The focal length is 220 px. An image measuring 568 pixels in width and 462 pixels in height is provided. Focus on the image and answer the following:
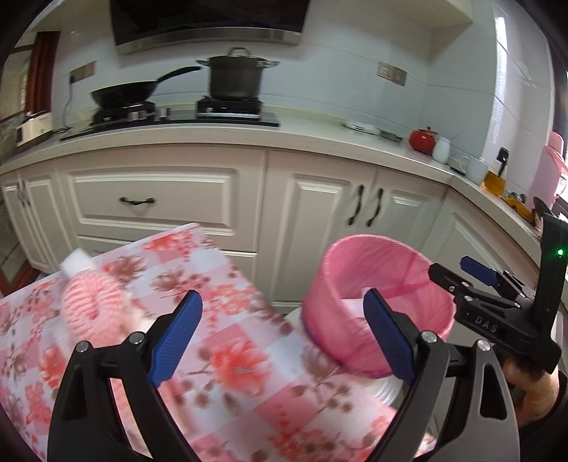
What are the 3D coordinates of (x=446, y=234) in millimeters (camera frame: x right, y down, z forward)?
(542, 1, 579)

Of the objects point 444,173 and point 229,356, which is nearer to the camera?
point 229,356

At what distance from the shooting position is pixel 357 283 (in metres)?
0.441

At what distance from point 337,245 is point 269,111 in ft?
2.688

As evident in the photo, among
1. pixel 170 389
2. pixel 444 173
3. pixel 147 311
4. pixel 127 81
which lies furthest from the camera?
pixel 127 81

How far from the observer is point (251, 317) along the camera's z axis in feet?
0.961

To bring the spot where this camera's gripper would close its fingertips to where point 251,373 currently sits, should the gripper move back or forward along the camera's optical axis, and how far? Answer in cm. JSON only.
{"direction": "forward", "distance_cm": 9.3}

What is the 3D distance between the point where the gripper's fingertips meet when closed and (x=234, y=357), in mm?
172

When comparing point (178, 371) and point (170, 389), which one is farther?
point (178, 371)

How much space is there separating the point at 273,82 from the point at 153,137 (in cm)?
69.3

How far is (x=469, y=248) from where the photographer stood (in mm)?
470

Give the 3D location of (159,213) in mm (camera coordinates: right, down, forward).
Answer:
(-360, -60, 564)

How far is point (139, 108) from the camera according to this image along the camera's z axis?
60.0cm

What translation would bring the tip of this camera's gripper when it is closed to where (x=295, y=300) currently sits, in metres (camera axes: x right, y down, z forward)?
(0.048, 0.223, 0.691)

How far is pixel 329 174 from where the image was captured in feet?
1.764

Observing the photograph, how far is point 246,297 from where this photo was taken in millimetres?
321

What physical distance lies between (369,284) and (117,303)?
1.477 ft

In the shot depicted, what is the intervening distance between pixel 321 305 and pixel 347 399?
134 millimetres

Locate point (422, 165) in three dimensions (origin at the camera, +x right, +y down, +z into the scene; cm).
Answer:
(39.0, -19.1, 49.7)

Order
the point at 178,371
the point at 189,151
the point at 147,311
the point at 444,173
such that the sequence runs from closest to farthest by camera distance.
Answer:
the point at 178,371, the point at 147,311, the point at 189,151, the point at 444,173

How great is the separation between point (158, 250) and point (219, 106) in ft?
1.606

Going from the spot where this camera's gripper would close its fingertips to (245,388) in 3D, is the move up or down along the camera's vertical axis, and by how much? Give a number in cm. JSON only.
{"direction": "down", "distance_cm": 14.5}

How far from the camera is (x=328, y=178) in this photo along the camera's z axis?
54.7 cm

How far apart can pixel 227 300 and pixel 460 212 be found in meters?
0.691

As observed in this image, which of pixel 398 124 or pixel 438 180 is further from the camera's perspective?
pixel 398 124

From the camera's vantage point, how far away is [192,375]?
0.675ft

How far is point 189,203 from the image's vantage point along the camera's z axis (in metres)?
0.556
